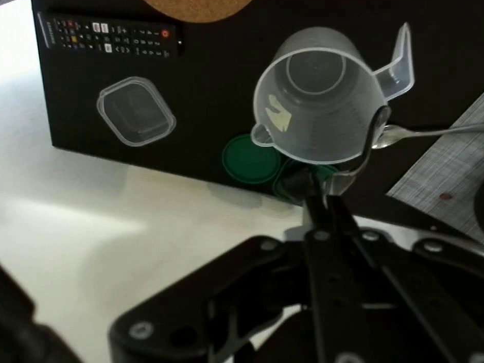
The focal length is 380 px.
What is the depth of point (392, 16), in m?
0.43
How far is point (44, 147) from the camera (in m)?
0.59
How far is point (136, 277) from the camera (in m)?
0.48
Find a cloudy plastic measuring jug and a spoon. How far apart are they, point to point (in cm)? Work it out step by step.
Cloudy plastic measuring jug: at (323, 94), depth ~ 49.2 cm
Spoon: at (396, 133), depth ~ 51.1 cm
Gap across the image ~ 11.3 cm
Depth gap = 51.1 - 49.2 = 1.9 cm
Total distance = sqrt(gap across the image**2 + depth gap**2) = sqrt(11.3**2 + 1.9**2) = 11.5 cm
